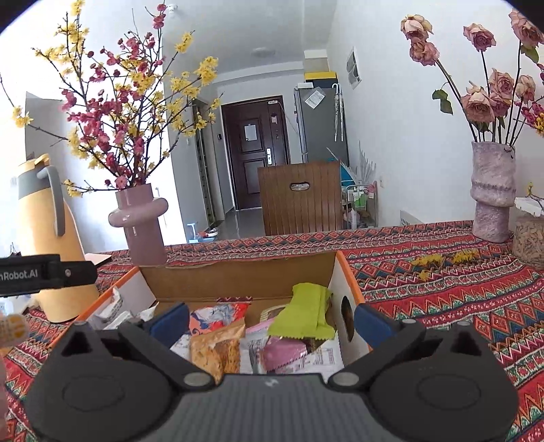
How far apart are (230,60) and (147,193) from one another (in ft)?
12.867

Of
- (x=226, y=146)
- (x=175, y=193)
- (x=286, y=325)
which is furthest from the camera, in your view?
(x=226, y=146)

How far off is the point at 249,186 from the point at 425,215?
3.995 meters

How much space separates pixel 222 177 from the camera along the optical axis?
167.35 inches

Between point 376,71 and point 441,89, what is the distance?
1311 millimetres

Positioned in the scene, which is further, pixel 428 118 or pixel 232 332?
pixel 428 118

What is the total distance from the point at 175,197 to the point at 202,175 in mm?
972

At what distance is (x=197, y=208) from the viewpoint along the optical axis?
3.225 m

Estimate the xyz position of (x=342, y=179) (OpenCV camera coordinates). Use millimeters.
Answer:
(650, -612, 2242)

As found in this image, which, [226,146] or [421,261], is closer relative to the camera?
[421,261]

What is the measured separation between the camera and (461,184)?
74.0 cm

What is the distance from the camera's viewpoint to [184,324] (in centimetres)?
11.6

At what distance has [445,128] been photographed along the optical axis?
761 millimetres

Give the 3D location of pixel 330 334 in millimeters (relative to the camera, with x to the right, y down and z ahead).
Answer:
(49, 75, 201)

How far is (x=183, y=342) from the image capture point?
216 millimetres

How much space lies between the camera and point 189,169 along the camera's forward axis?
3.053 m

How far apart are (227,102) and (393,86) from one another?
12.102 feet

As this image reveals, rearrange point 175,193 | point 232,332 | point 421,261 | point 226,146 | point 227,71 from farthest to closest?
point 226,146, point 227,71, point 175,193, point 421,261, point 232,332

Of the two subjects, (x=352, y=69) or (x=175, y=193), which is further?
(x=175, y=193)

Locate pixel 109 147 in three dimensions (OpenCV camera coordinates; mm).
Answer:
(-312, -188, 383)

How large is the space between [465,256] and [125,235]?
721 mm

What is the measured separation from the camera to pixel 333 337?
0.652 feet

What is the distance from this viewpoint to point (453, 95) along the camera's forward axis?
0.635 m
